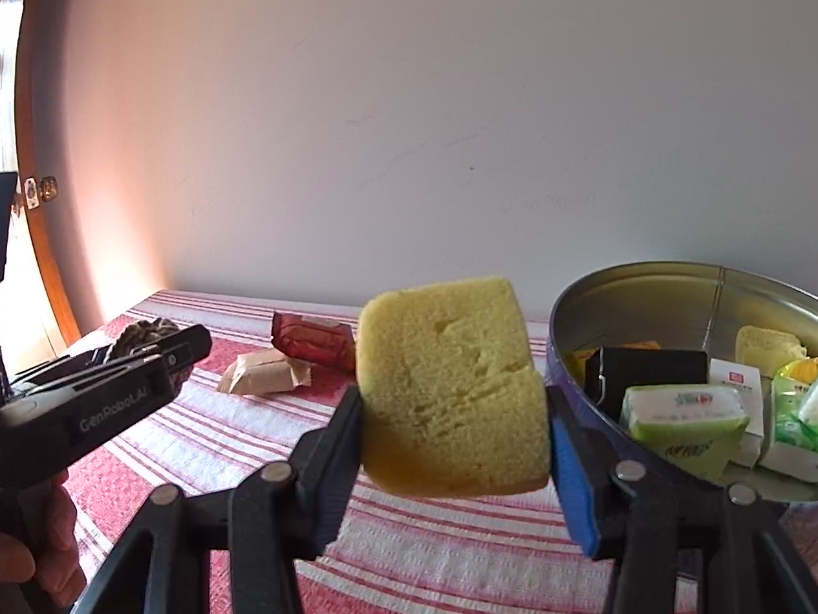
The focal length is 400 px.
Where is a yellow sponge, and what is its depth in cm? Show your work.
Position in the image: (449, 383)
Edge pixels: (362, 397), (542, 382)
Span in the image = √((542 - 362)² + (397 - 382)²) = 181 px
Real span ≈ 5.3 cm
Distance = focal length · real span / span in the image = 400 · 5.3 / 181 = 11.7 cm
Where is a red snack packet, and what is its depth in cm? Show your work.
Position in the image: (309, 339)
Edge pixels: (310, 362), (318, 318)
Span in the image = √((318 - 310)² + (362 - 318)²) = 45 px
Real span ≈ 3.1 cm
Distance = focal length · real span / span in the image = 400 · 3.1 / 45 = 27.6 cm
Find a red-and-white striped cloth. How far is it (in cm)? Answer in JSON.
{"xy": [428, 593], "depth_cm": 12.5}
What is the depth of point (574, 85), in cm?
26.8
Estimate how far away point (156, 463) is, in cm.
17.2
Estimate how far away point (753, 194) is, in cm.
25.5
